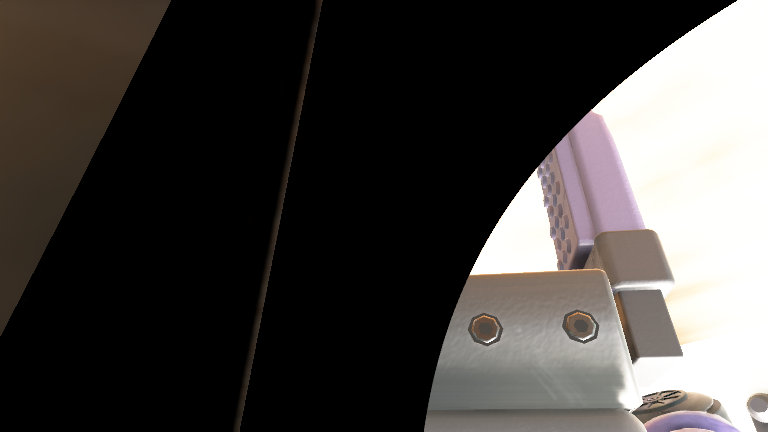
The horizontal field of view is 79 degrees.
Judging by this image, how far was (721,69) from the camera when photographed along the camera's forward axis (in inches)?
4.62

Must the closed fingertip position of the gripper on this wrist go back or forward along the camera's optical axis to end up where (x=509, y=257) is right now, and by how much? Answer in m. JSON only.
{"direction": "forward", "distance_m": 0.070}

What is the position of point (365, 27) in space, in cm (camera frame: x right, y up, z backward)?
(-0.2, 1.7, -4.3)

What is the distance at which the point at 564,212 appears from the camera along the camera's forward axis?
0.092m

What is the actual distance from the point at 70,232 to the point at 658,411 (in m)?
0.458

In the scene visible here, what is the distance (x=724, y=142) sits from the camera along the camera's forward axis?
0.138 m

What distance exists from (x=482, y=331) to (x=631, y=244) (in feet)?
0.111

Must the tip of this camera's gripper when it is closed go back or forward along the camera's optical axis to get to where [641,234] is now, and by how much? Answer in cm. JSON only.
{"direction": "back", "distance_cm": 4.6}

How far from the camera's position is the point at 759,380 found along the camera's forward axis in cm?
90.7

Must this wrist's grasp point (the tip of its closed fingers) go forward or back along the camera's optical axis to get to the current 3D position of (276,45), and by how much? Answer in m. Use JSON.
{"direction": "back", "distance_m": 0.077}

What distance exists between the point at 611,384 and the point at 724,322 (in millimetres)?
240

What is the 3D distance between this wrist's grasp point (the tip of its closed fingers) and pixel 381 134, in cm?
9.9

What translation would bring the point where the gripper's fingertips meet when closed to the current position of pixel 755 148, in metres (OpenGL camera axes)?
(0.109, -0.013, -0.014)

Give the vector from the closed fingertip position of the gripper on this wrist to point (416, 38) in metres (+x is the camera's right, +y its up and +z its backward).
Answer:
(-0.001, -0.021, 0.093)

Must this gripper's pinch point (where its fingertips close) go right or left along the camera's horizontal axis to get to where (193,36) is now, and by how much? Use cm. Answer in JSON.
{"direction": "left", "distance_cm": 2.0}

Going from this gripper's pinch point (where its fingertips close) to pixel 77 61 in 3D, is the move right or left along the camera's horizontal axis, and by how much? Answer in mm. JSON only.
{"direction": "left", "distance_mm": 25}

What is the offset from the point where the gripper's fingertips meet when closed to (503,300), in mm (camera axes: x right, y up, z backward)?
(14, -46, 58)

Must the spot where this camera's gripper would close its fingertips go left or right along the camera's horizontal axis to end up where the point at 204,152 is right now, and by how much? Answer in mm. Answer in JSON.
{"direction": "left", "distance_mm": 17}

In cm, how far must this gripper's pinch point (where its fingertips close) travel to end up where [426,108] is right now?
10.2

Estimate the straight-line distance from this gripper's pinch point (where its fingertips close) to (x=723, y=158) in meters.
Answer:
0.105
